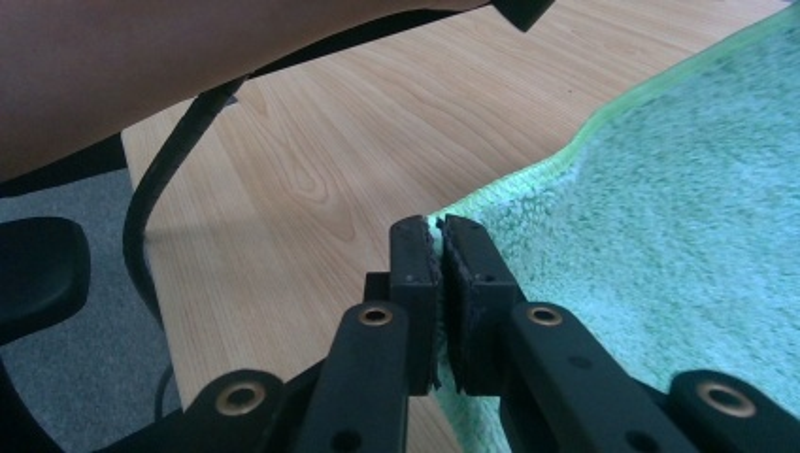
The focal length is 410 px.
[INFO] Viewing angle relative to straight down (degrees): 43°
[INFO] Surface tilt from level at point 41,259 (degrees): 11°
